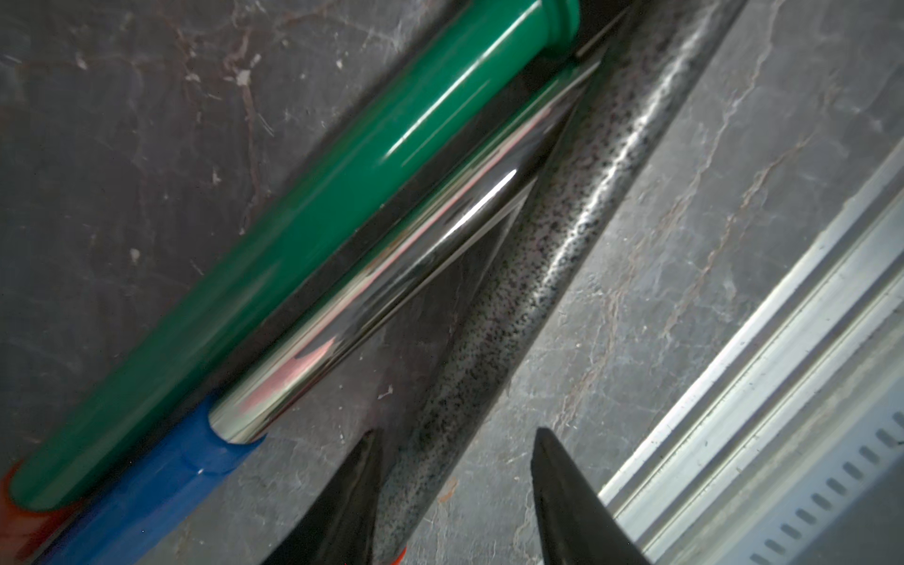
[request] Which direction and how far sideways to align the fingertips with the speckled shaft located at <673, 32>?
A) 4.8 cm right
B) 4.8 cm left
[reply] A
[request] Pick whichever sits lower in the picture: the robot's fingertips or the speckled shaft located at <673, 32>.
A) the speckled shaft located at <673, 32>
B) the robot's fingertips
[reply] B
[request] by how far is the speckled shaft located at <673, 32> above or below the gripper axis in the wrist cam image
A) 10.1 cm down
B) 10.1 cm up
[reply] B
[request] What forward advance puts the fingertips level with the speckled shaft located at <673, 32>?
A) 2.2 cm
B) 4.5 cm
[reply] A
